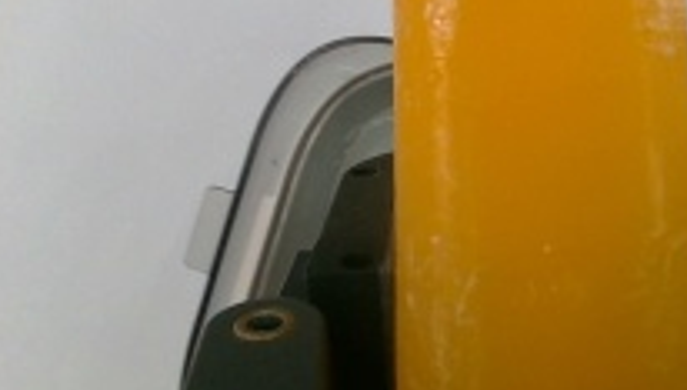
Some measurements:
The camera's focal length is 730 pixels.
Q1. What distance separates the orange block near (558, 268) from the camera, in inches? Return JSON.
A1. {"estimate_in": 2.7}

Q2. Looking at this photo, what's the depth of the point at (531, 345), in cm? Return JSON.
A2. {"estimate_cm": 6.7}

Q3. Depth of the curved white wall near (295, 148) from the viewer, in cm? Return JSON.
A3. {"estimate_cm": 20.6}

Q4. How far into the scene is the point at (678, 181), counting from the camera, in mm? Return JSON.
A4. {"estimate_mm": 69}

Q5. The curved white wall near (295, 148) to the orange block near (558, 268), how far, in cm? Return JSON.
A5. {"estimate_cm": 14.2}

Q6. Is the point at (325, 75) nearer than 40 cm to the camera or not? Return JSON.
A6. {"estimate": true}

